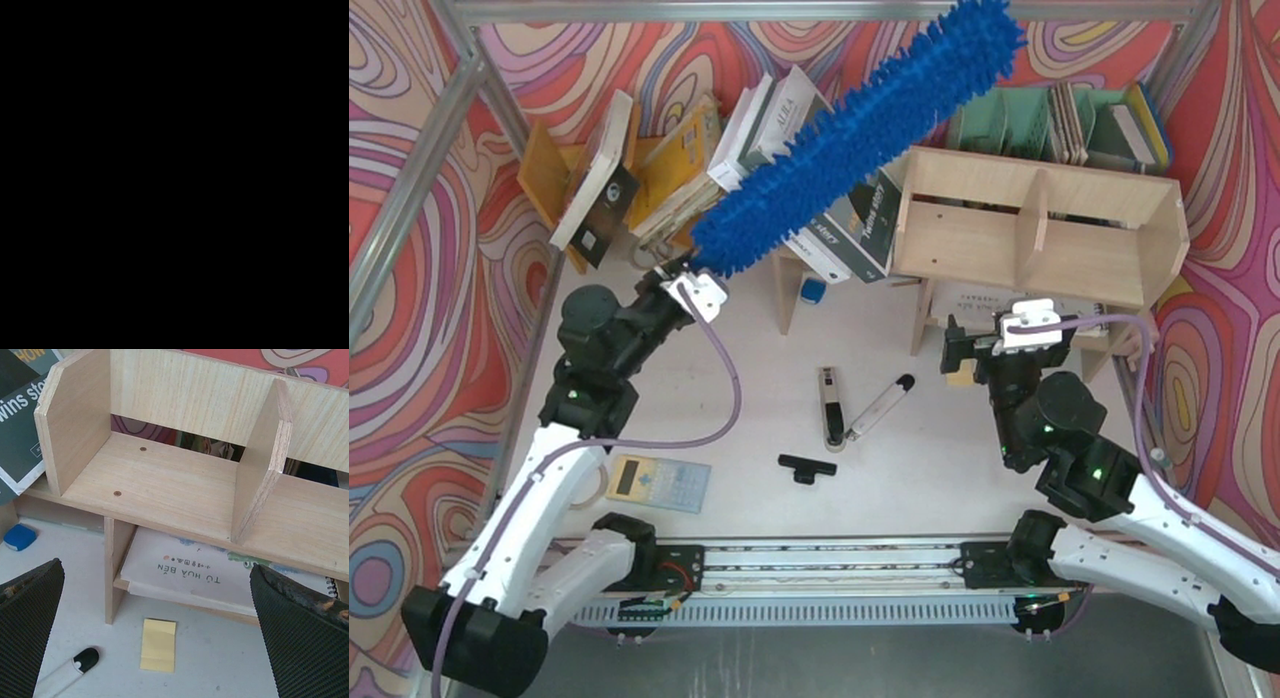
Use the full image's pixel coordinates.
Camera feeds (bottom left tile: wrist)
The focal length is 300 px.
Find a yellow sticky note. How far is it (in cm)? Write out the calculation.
Position in the image: (159, 646)
Opposite edges: (156, 670), (160, 619)
Span in pixels = sqrt((160 - 156)**2 + (670 - 619)**2) = 51 px
Physical span ~ 7.7 cm
Distance from the camera = focal length * physical span / span in pixels = 300 * 7.7 / 51 = 45.3 cm
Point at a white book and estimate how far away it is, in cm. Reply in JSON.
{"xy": [221, 568], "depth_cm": 40.7}
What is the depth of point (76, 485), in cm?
31.6
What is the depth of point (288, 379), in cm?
30.1
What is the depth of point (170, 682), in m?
0.431
